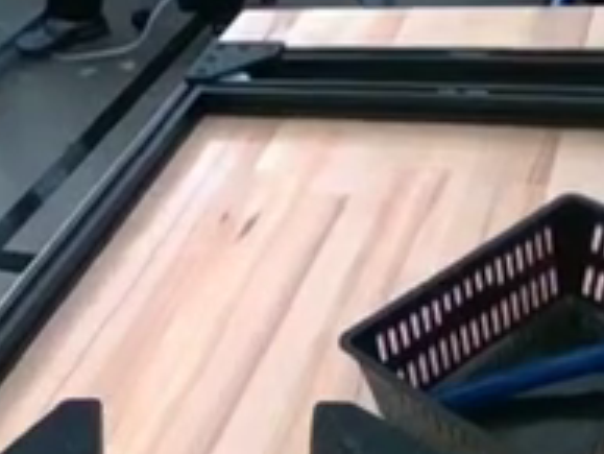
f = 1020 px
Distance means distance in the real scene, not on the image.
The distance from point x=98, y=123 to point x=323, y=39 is 200.7 cm.
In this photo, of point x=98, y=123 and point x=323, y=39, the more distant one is point x=98, y=123.
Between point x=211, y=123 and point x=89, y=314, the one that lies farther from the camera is point x=211, y=123.
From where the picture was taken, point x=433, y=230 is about 60.9 cm away.
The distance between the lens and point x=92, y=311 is 57.5 cm.
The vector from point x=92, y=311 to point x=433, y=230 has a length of 20.3 cm.
